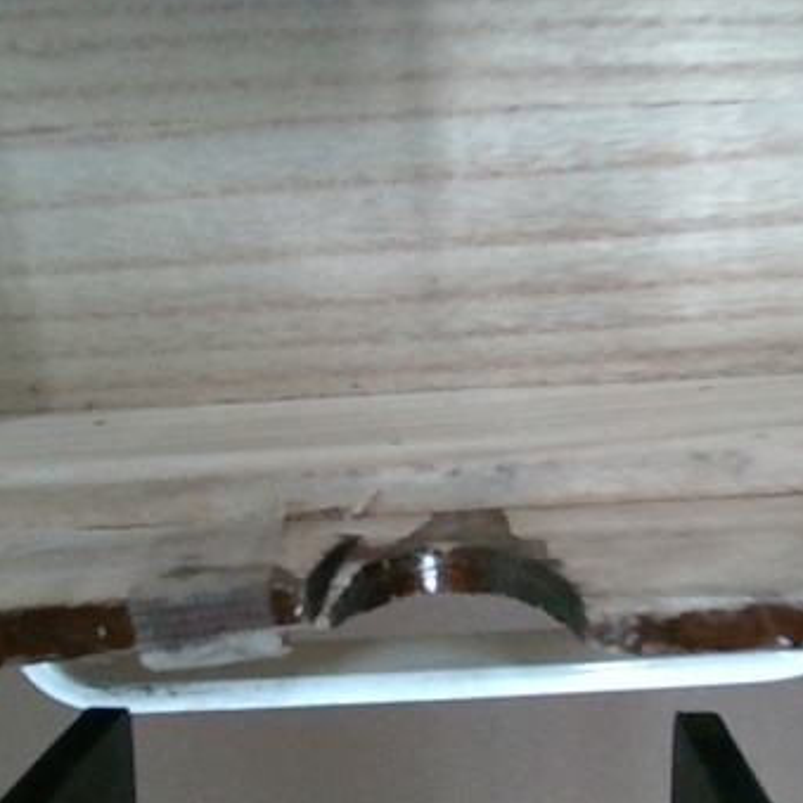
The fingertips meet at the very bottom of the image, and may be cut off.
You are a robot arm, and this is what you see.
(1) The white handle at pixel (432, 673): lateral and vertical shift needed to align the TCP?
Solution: 0.6 centimetres to the right / 2.2 centimetres up
